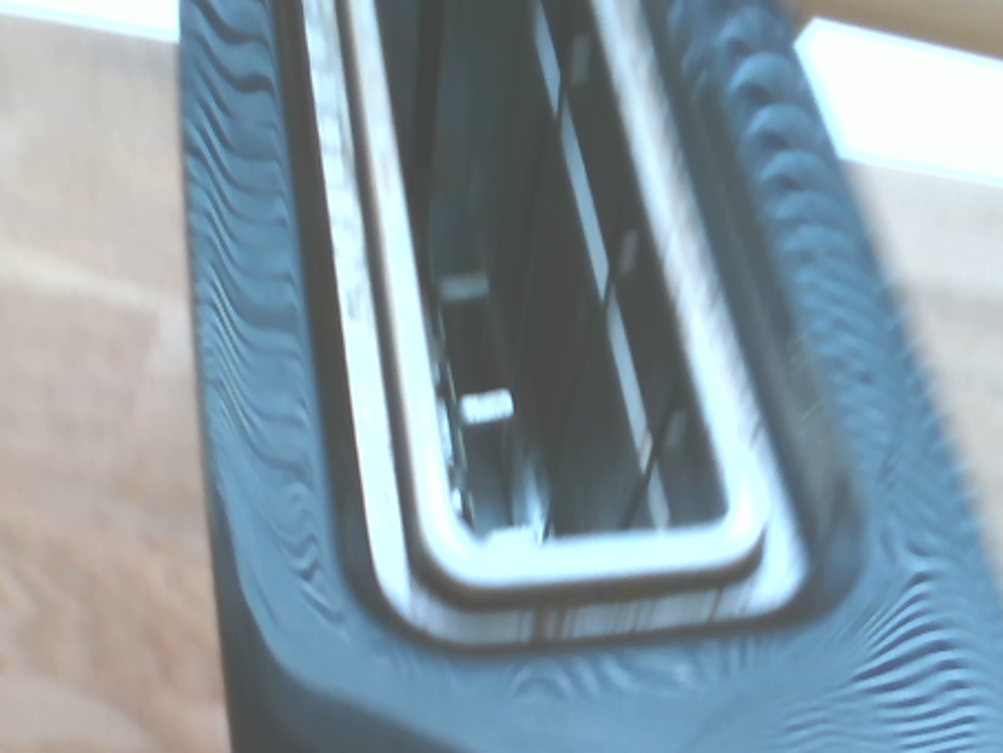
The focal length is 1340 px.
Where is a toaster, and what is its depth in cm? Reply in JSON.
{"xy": [609, 689], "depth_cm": 13.1}
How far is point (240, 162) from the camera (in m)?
0.162
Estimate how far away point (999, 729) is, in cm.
13.1
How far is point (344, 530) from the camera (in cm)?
14.0
